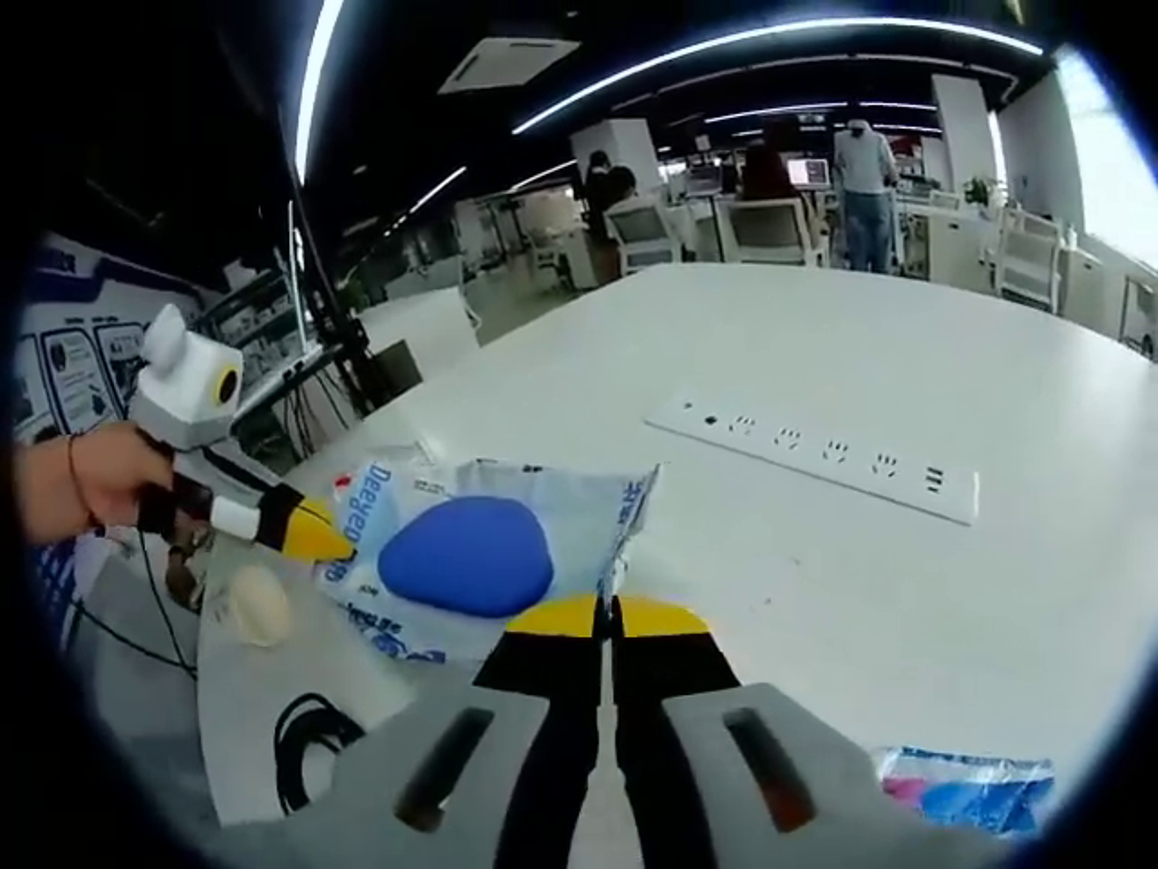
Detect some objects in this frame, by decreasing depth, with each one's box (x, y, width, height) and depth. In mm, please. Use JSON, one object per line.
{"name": "computer monitor", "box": [688, 163, 34, 34], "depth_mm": 2781}
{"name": "white office chair", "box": [604, 197, 76, 78], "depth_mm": 2387}
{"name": "computer monitor", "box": [787, 159, 44, 31], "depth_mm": 2184}
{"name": "white office chair", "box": [720, 197, 107, 71], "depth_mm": 1603}
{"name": "white power strip", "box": [644, 398, 335, 127], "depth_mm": 222}

